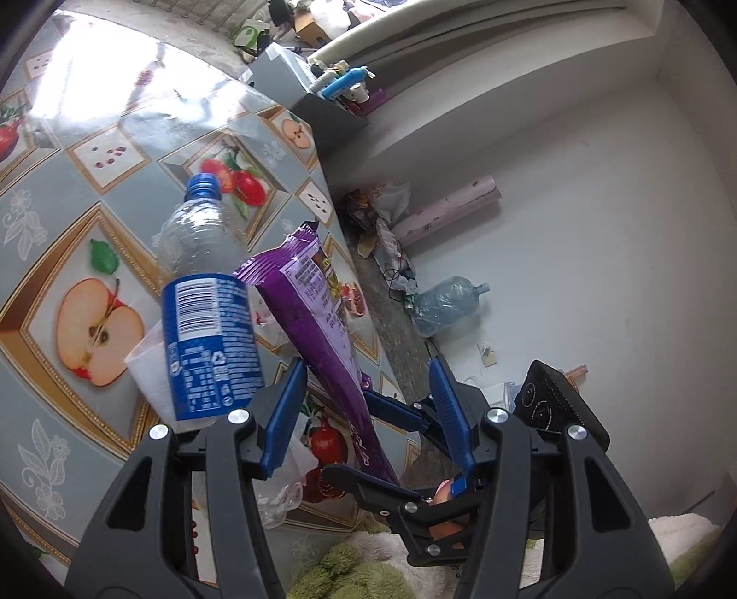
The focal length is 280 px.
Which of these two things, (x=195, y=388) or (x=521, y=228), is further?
(x=521, y=228)

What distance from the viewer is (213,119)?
0.853 ft

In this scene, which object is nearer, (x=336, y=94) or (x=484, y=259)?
(x=336, y=94)

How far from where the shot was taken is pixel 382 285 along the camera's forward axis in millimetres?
1523

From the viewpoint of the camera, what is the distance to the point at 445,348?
71.89 inches

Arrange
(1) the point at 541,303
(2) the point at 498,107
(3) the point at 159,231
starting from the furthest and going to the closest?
(1) the point at 541,303
(2) the point at 498,107
(3) the point at 159,231

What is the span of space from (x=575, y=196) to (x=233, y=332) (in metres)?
1.910

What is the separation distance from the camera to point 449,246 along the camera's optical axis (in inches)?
70.04

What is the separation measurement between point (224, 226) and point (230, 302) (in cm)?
5.4

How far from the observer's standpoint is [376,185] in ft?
5.157

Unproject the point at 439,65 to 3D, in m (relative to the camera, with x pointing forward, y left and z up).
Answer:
(1.105, -0.362, 1.206)

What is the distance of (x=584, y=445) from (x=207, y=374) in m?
0.152

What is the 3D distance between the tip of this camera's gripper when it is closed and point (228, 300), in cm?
8.3

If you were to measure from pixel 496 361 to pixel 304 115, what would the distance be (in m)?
1.711

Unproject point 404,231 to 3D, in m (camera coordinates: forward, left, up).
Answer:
(1.708, -0.209, 0.384)

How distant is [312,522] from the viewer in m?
0.175

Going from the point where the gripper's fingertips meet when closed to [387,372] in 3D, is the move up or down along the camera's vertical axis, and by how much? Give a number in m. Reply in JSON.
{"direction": "down", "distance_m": 0.068}

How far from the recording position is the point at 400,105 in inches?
48.93

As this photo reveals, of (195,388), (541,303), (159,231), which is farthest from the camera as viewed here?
(541,303)

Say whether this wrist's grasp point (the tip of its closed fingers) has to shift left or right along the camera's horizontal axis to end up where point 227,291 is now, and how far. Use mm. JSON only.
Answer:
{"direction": "left", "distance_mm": 78}

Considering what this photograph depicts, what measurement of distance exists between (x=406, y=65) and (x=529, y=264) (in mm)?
1351

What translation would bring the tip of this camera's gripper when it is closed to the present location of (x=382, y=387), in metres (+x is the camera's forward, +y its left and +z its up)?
(0.206, -0.015, -0.081)

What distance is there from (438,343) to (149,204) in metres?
1.839

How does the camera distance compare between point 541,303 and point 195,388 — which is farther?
point 541,303

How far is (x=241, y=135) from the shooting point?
0.297 m

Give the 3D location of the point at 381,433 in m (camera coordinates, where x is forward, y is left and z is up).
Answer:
(0.297, -0.012, -0.160)

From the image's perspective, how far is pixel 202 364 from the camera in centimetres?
11.7
